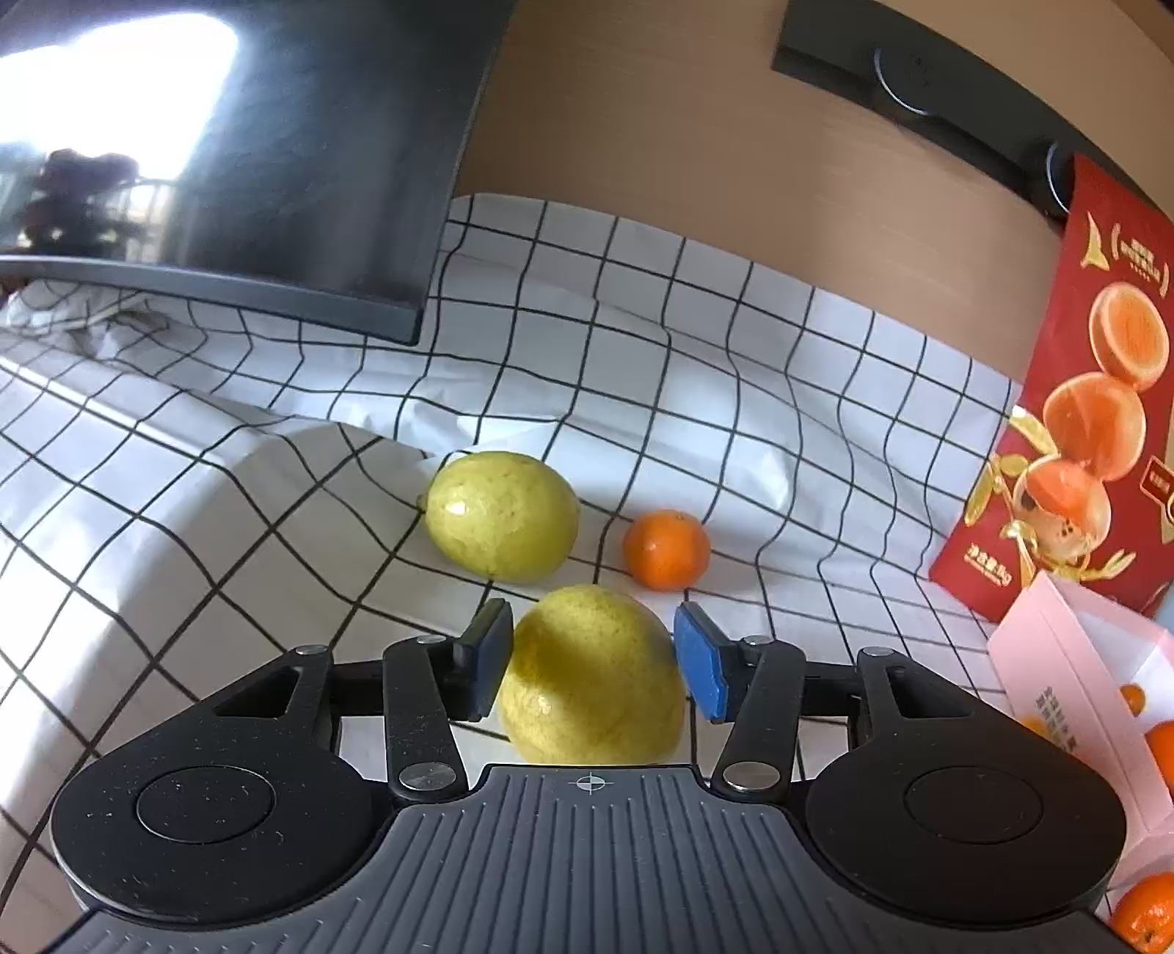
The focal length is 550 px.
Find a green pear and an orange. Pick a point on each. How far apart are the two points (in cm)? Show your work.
Green pear: at (503, 514), depth ≈ 21.9 cm
Orange: at (666, 544), depth ≈ 25.8 cm
Difference in the image plane ≈ 7.3 cm
Depth difference = 25.8 - 21.9 = 3.9 cm
Straight-line distance = √(difference in the image plane² + depth difference²) = √(7.3² + 3.9²) = 8.3 cm
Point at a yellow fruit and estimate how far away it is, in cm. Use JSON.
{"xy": [593, 690], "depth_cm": 13.5}
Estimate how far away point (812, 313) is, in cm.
34.0
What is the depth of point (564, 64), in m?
0.285
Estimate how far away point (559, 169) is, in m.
0.319
